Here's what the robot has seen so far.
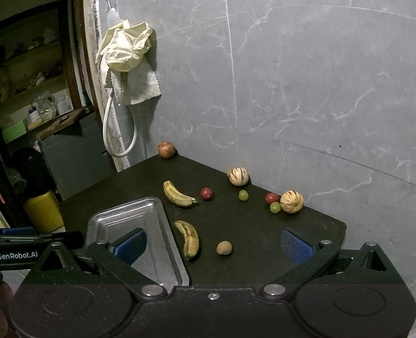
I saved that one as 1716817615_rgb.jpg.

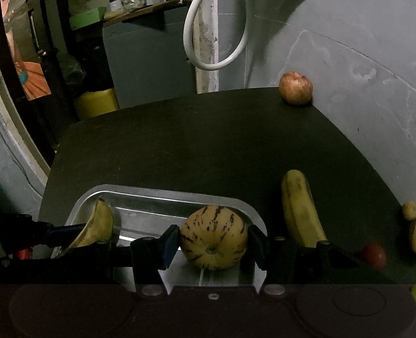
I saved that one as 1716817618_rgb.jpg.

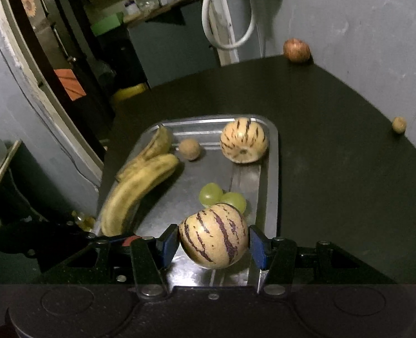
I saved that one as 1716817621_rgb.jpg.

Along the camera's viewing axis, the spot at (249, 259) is 17.6 cm out.
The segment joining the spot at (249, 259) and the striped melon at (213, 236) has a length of 7.7 cm.
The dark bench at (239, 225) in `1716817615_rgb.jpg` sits 43.9 cm from the camera.
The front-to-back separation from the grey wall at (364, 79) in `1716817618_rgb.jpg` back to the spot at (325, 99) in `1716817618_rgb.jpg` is 10.1 cm.
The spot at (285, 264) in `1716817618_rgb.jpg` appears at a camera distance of 6.8 cm.
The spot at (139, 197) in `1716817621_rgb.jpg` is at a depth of 22.5 cm.
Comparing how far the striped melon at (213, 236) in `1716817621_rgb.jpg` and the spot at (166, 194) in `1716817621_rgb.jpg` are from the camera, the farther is the spot at (166, 194) in `1716817621_rgb.jpg`.
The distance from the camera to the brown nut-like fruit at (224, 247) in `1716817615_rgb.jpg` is 35.9 cm.
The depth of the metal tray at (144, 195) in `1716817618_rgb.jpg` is 20.7 cm.
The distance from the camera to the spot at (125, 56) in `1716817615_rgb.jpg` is 57.1 cm.
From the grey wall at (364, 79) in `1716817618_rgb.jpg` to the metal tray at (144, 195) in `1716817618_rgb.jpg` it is 33.8 cm.
